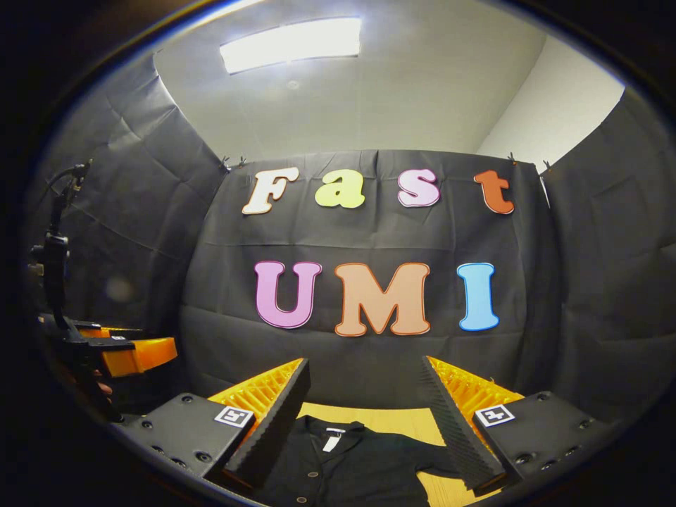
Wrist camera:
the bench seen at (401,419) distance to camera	61.6 centimeters.
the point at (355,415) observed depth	68.0 centimeters.
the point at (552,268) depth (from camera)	78.0 centimeters.
